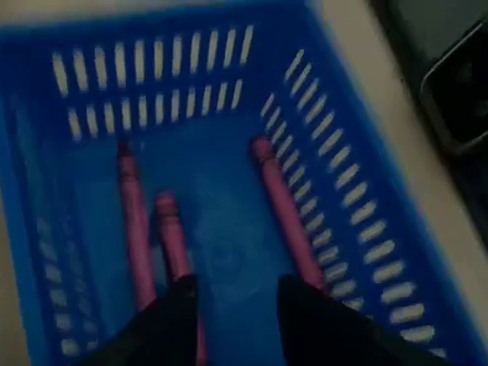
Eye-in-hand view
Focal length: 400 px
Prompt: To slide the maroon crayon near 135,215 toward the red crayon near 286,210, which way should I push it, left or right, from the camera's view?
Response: right

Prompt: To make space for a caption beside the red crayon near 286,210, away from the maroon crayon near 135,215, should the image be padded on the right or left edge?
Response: right

